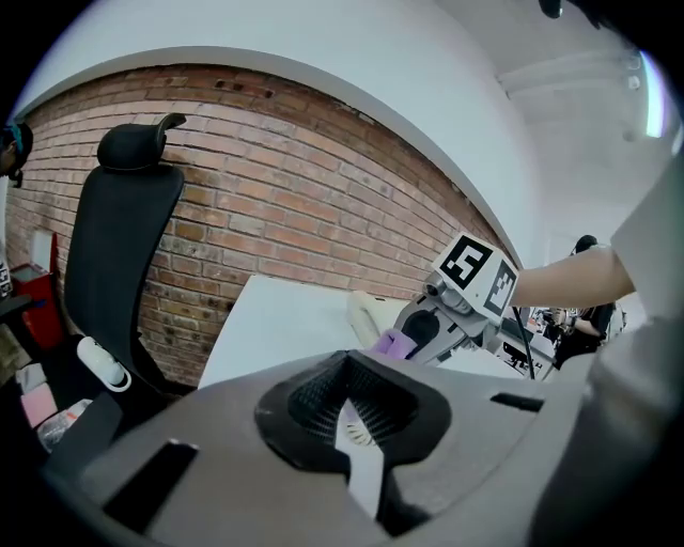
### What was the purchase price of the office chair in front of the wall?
The purchase price of the chair cannot be determined from the photo.

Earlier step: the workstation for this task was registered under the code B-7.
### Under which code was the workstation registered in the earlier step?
The workstation was registered under the code B-7.

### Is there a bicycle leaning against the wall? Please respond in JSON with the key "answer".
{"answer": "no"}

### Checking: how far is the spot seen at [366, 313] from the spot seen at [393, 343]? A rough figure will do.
0.17 m

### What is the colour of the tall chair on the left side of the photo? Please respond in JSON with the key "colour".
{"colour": "black"}

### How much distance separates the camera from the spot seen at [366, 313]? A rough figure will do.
0.34 m

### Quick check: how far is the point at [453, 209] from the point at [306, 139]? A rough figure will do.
0.84 m

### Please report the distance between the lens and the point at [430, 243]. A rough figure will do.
0.79 m

